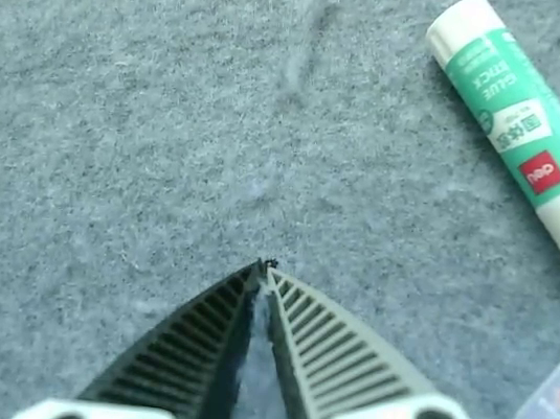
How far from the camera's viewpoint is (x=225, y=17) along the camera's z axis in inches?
6.87

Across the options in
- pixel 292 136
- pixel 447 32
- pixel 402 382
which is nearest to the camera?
pixel 402 382

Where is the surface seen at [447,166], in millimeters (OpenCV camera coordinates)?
(51, -13, 144)

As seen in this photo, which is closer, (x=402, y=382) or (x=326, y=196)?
(x=402, y=382)

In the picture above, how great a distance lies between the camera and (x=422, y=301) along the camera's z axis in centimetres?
13.7

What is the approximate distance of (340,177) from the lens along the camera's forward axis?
15.1cm

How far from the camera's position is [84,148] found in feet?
0.581

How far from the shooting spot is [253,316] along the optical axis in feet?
0.398

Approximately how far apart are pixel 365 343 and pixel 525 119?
74 mm

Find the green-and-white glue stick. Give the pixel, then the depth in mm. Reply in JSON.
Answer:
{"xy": [524, 124], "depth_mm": 123}

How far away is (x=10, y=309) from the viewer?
0.557 feet

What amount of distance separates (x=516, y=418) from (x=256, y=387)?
0.070 metres

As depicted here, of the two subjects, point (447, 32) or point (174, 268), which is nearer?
point (447, 32)

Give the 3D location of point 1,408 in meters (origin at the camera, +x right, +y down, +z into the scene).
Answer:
(-0.095, 0.068, 0.162)

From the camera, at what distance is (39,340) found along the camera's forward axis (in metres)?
0.164

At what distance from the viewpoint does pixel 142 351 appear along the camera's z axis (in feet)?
0.308

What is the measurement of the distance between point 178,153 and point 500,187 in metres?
0.105
